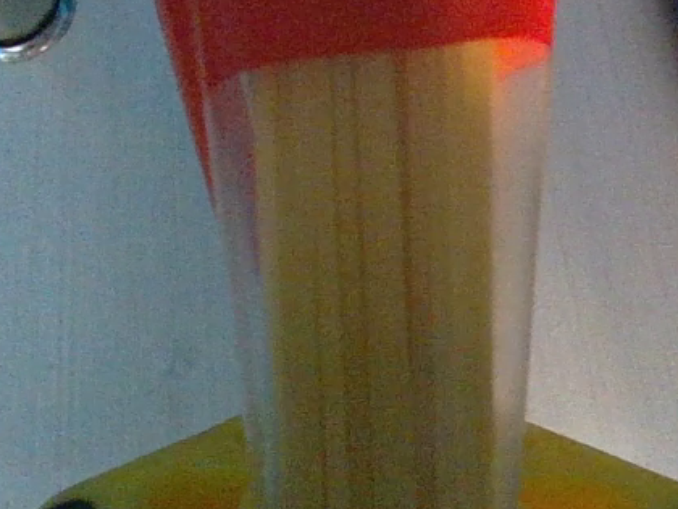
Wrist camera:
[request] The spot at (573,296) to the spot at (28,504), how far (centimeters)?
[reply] I'd say 12.7 cm.
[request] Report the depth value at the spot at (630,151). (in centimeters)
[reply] The camera is 15.6 cm from the spot at (630,151).
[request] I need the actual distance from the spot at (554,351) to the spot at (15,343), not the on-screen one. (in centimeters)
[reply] Roughly 12.1 cm in a straight line.
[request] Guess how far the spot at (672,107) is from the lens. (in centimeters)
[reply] About 15.8 cm from the camera.
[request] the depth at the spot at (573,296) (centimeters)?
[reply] Looks like 14.8 cm.
